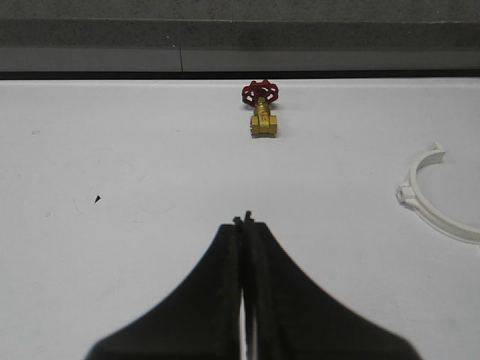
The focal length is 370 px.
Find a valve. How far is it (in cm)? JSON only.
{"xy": [259, 95], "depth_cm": 50.7}
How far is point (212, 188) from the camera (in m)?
0.429
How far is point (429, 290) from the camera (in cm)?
34.9
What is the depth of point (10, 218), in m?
0.392
